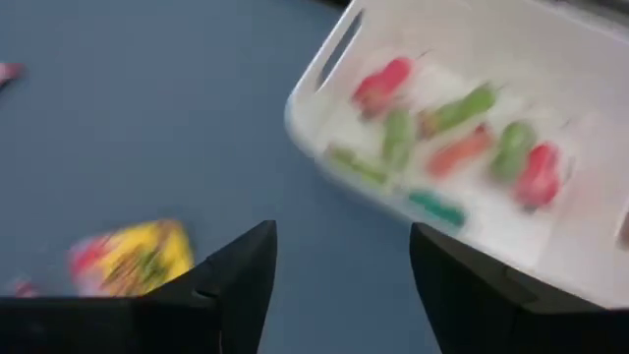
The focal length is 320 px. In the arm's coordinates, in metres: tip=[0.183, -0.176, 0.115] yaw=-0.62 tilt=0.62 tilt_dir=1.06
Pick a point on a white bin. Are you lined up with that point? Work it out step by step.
White bin: at (529, 44)
Spot straight below the gripper: (345, 248)
Error right in the image ≈ 0.114 m
Error up in the image ≈ 0.118 m
Image right, in the arm's axes = (cos(yaw), sin(yaw)) = (cos(-0.62), sin(-0.62)) = (0.814, -0.581)
Image up, in the arm's axes = (-sin(yaw), cos(yaw)) = (0.581, 0.814)
Move = error right × image right + error up × image up = 0.114 × (0.814, -0.581) + 0.118 × (0.581, 0.814) = (0.161, 0.030) m
Goal = tip + move = (0.183, -0.176) + (0.161, 0.030) = (0.344, -0.146) m
Length of the move = √(0.161² + 0.030²) = 0.164 m
Lined up (within 0.02 m)? 0.164 ≥ 0.02, so no
